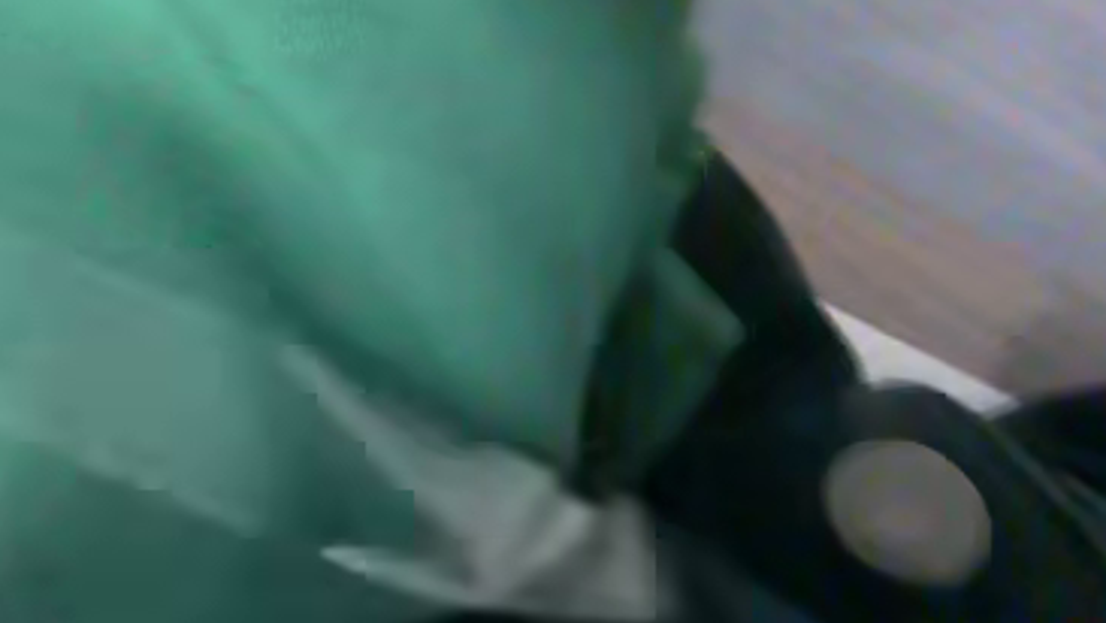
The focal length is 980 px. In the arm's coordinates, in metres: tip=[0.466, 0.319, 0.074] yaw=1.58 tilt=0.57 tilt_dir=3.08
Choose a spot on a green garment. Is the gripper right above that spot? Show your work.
Green garment: at (101, 122)
Going straight down, the gripper lands at: (436, 466)
Offset right in the picture ≈ -0.060 m
Offset up in the picture ≈ 0.061 m
Picture right, in the arm's axes = (cos(yaw), sin(yaw)) = (cos(1.58), sin(1.58)) = (-0.009, 1.000)
Picture up, in the arm's axes = (-sin(yaw), cos(yaw)) = (-1.000, -0.009)
Move = offset right · picture right + offset up · picture up = -0.060 · (-0.009, 1.000) + 0.061 · (-1.000, -0.009) = (-0.060, -0.061) m
New position = tip + move = (0.466, 0.319) + (-0.060, -0.061) = (0.406, 0.258) m
Length of the move = √((-0.060)² + (-0.061)²) = 0.086 m
Lined up (within 0.02 m)? 0.086 ≥ 0.02, so no
